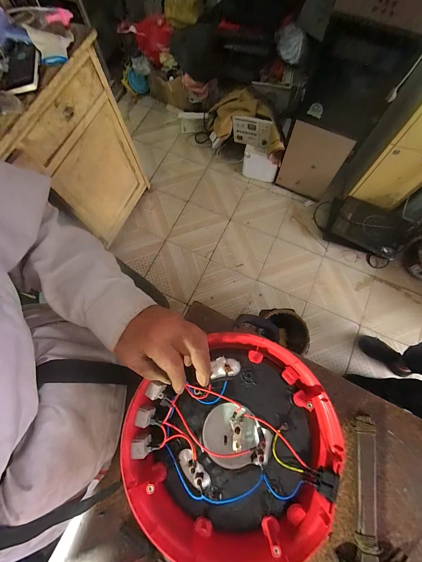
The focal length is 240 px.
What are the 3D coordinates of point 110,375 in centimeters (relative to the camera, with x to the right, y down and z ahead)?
(-16.5, 15.5, 39.5)

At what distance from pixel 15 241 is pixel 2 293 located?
0.056 meters

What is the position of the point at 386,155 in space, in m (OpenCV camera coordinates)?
(0.772, -0.554, 1.060)

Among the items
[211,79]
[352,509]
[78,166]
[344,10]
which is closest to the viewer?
[352,509]

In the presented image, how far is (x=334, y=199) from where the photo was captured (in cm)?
137.1

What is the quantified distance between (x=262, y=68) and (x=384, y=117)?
62.9 cm

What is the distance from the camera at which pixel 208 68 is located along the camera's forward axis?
1.188m

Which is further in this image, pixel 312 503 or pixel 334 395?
pixel 334 395

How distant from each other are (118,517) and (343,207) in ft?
5.074

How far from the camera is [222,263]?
1360 mm

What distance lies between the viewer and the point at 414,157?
1.033 m

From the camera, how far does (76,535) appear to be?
436 millimetres

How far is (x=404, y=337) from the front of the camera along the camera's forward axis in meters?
1.213

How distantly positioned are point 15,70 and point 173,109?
883mm

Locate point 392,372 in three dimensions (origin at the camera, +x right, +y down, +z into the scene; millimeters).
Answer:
(877, 441, 1163)

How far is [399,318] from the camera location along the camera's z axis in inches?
49.20

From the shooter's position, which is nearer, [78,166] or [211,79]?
[78,166]

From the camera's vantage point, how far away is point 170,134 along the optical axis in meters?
1.466

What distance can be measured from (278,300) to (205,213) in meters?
0.653

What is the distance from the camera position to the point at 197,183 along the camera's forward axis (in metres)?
1.427

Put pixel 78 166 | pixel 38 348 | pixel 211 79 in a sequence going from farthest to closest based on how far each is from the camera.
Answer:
1. pixel 211 79
2. pixel 78 166
3. pixel 38 348

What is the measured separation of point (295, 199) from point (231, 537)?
1.457 m

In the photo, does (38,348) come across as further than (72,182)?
No
